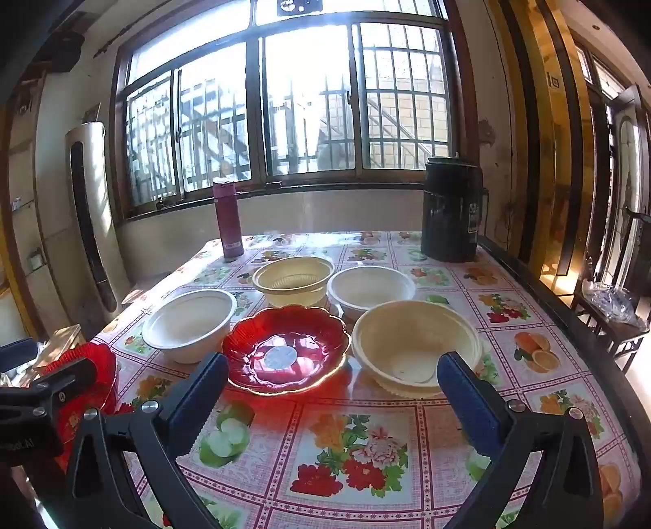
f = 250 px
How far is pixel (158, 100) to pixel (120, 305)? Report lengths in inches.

Estimated: 65.0 inches.

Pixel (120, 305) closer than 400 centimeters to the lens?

yes

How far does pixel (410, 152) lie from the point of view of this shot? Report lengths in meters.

Pixel (410, 152) sits about 1.422 meters away.

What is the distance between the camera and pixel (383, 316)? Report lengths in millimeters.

Pixel (383, 316) sits about 308 millimeters away.

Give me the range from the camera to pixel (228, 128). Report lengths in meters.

Somewhere near 1.343 meters.

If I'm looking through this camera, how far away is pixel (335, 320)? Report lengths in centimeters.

About 32.9 centimeters from the camera.

